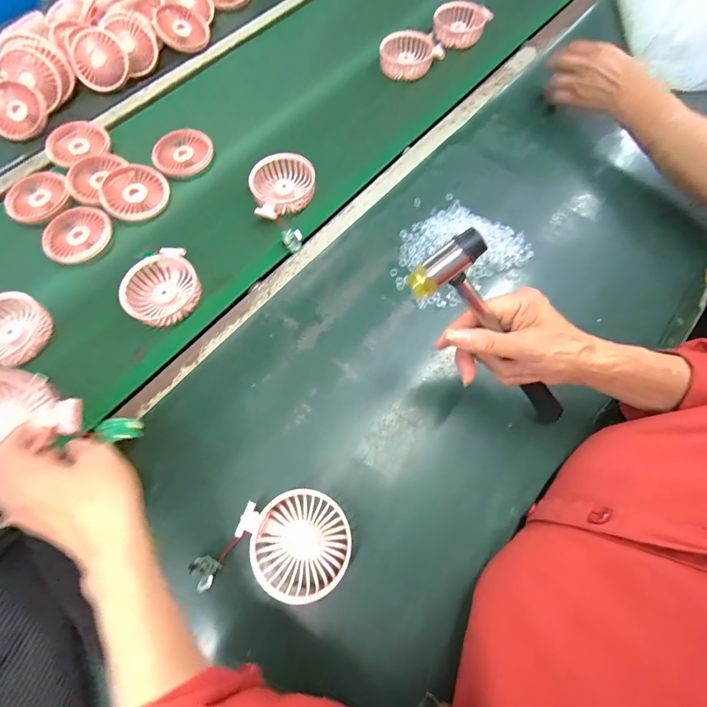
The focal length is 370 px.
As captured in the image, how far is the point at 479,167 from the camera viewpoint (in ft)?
1.758

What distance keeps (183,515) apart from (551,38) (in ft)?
3.331

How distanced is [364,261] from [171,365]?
0.270m

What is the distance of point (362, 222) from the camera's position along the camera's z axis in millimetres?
512

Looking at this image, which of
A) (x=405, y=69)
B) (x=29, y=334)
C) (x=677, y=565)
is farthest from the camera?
(x=405, y=69)

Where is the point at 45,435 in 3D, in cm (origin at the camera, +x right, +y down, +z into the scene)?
(-26.9, 7.2, 32.3)

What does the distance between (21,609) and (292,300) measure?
374mm

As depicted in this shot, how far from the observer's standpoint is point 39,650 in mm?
300

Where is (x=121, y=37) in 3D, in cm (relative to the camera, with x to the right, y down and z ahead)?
(-37.6, -51.2, 59.9)

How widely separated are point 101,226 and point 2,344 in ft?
0.636

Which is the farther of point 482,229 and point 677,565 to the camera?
point 482,229

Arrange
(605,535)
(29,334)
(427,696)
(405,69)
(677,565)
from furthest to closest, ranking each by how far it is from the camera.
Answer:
(405,69) → (29,334) → (427,696) → (605,535) → (677,565)

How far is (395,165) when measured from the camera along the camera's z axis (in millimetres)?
555

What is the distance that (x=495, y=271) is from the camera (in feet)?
1.567

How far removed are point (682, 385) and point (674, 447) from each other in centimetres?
7.0

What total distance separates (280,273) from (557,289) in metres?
0.557

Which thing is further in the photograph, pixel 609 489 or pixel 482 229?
pixel 482 229

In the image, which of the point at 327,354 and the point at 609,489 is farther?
the point at 327,354

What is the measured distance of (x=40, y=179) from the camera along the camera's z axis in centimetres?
53.2

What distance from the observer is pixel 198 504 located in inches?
14.66

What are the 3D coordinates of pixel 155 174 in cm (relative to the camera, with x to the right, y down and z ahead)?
(-28.7, -26.1, 53.7)

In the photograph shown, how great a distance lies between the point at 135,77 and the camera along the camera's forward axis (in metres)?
0.626

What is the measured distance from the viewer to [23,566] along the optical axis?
1.046 ft
